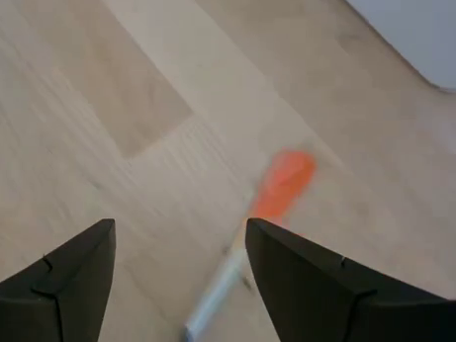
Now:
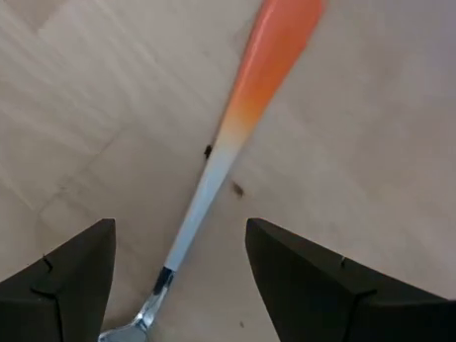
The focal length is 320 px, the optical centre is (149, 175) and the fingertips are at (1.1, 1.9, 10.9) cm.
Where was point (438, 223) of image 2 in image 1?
out of view
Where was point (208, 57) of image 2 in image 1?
[234, 190]
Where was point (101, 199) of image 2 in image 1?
[151, 273]
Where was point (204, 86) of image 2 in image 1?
[229, 207]
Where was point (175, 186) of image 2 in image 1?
[199, 271]
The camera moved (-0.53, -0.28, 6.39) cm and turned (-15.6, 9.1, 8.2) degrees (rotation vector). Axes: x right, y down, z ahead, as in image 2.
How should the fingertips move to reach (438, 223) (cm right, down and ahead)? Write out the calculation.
Match in image 1: out of view, so can't triangulate
Depth by eye ≈ 12.6 cm
Right of the camera = (x - centre x) * depth / focal length = (438 - 149) * 12.6 / 320 = 11.4 cm
Down from the camera = (y - centre y) * depth / focal length = (223 - 175) * 12.6 / 320 = 1.9 cm
From the fingertips = (right, down, depth) - fingertips = (11.4, 1.9, 12.6) - (1.1, 1.9, 10.9) = (10.3, 0.0, 1.7) cm
Between the fingers? no
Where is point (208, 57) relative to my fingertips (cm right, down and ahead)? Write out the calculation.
Match in image 1: (234, 190)
Lens distortion: small
With the camera's turn undone = (234, 190) rotated by (15.6, -9.1, -8.2) degrees = (178, 94)
Parallax in y = 94 - 57 = 37 px
Pixels from centre = 94 - 175 = -81 px
Depth = (focal length * move down - pixels from centre * move ahead) / parallax = (320 * (-0.28) - (-81) * 6.39) / 37 = (-89.6 - (-517.59)) / 37 = 427.99 / 37 = 11.6 cm
Right of the camera = (x - centre x) * depth / focal length = (208 - 149) * 11.6 / 320 = 2.1 cm
Down from the camera = (y - centre y) * depth / focal length = (57 - 175) * 11.6 / 320 = -4.3 cm
From the fingertips = (right, down, depth) - fingertips = (2.1, -4.3, 11.6) - (1.1, 1.9, 10.9) = (1.0, -6.2, 0.7) cm
Between the fingers? no
